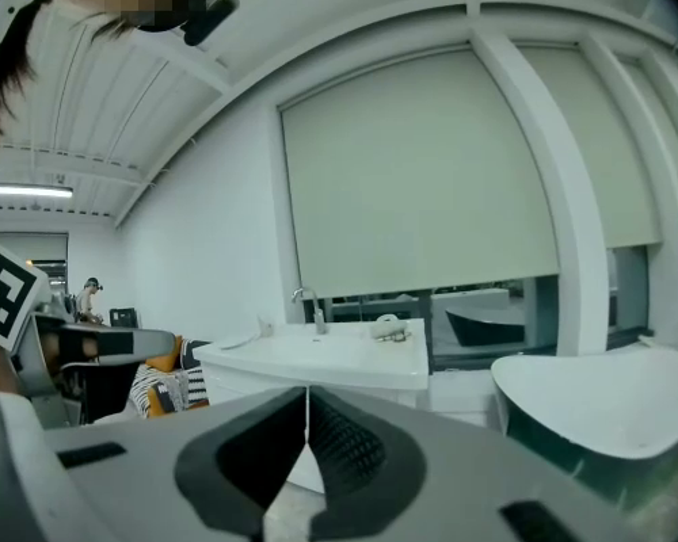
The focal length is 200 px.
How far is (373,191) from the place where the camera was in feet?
4.040

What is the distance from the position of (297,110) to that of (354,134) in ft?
2.003

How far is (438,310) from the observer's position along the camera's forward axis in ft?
6.115

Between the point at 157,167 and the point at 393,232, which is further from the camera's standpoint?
the point at 157,167

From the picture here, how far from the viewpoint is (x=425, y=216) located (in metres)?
1.130

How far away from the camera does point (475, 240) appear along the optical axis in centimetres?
103.5

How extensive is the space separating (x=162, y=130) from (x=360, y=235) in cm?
238.2

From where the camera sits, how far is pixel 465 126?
3.382 feet

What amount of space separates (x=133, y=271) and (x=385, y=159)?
146.53 inches

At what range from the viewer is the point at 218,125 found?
5.060 feet

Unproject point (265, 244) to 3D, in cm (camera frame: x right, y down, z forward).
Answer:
(-48.7, -17.9, 129.7)

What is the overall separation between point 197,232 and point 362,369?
181.9 centimetres

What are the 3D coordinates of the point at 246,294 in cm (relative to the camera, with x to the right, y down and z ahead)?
(-65.6, 16.7, 135.0)

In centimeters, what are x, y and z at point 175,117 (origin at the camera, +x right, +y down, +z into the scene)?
(-156.8, -158.9, 139.6)

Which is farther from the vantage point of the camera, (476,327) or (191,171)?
(191,171)

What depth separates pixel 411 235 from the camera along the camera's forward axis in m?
1.156

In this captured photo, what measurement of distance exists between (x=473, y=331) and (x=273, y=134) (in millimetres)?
2195

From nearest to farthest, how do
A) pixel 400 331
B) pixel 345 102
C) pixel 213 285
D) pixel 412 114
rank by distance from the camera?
pixel 400 331 → pixel 412 114 → pixel 345 102 → pixel 213 285

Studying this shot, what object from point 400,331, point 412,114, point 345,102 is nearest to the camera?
point 400,331

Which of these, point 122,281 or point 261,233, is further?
point 122,281

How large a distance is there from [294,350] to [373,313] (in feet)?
3.377

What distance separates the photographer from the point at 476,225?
3.386ft

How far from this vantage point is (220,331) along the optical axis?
1.457 metres
